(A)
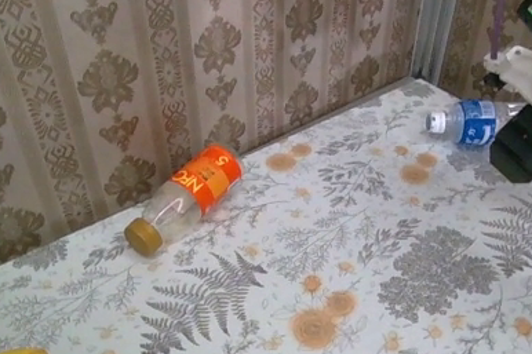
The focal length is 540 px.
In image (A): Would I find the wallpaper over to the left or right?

left

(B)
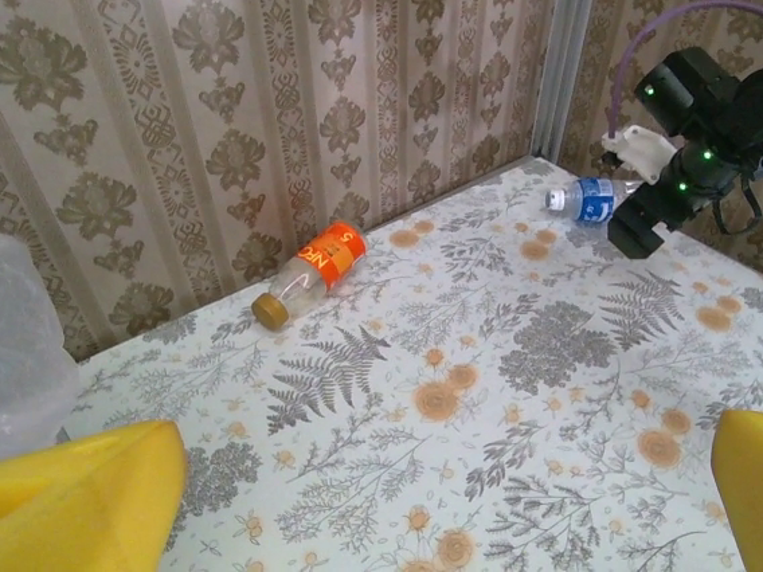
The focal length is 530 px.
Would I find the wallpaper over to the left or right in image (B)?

left

